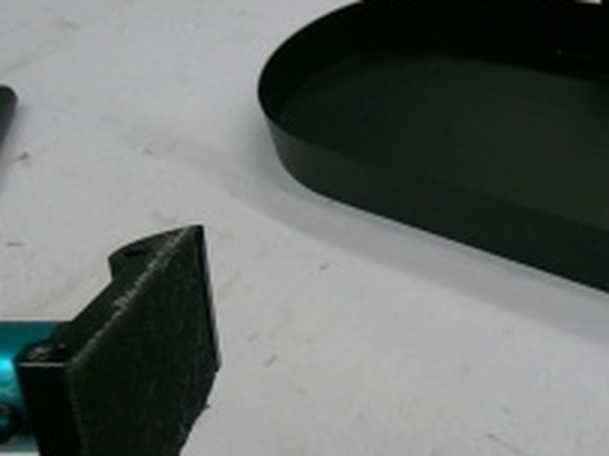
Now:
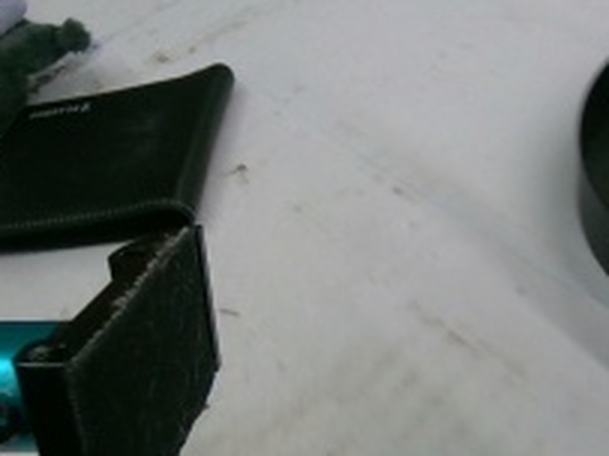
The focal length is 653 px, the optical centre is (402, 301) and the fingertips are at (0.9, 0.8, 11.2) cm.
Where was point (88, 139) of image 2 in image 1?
out of view
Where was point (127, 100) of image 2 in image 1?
out of view
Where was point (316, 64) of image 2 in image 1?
[87, 83]
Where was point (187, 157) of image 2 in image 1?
out of view
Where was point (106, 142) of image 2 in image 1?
out of view
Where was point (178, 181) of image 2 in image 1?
out of view
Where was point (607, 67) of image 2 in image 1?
[278, 51]
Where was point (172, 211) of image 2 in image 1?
out of view
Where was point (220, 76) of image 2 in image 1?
[4, 95]
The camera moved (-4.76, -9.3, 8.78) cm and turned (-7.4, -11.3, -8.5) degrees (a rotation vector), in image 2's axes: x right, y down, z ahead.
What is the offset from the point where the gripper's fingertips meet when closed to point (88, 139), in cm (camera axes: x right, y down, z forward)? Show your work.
In image 1: out of view, so can't triangulate
Depth ≈ 29.5 cm
Right of the camera = (x − centre x) × depth ÷ focal length = (88 − 402) × 29.5 ÷ 653 = -14.2 cm
Down from the camera = (y − centre y) × depth ÷ focal length = (139 − 301) × 29.5 ÷ 653 = -7.3 cm
Offset = (right, down, depth) − fingertips = (-14.2, -7.3, 29.5) − (0.9, 0.8, 11.2) = (-15.1, -8.1, 18.3) cm
Would the fingertips close on that exact spot? no
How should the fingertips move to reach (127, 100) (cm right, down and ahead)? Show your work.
In image 1: out of view, so can't triangulate
Depth ≈ 31.0 cm
Right of the camera = (x − centre x) × depth ÷ focal length = (127 − 402) × 31.0 ÷ 653 = -13.1 cm
Down from the camera = (y − centre y) × depth ÷ focal length = (100 − 301) × 31.0 ÷ 653 = -9.5 cm
Offset = (right, down, depth) − fingertips = (-13.1, -9.5, 31.0) − (0.9, 0.8, 11.2) = (-14.0, -10.3, 19.8) cm
Would the fingertips close on that exact spot? no
